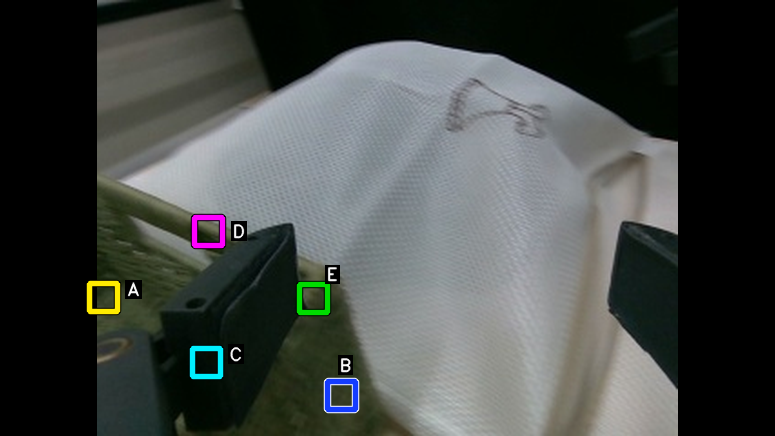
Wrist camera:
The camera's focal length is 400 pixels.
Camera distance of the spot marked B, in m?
0.167
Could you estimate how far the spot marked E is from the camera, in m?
0.140
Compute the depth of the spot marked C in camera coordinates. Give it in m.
0.066
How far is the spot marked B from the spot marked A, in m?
0.235
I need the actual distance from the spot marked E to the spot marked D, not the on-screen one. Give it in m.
0.069
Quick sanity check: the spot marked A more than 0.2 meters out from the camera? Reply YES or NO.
YES
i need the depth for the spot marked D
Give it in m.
0.179
